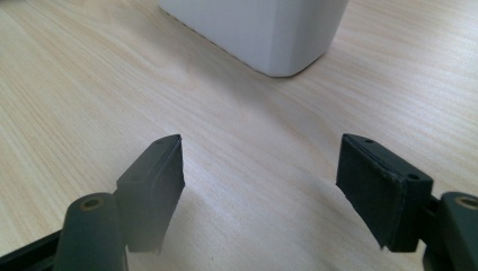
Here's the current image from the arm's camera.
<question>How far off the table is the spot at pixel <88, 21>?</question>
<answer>about 0.0 cm</answer>
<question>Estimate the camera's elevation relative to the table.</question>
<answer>about 11.0 cm</answer>
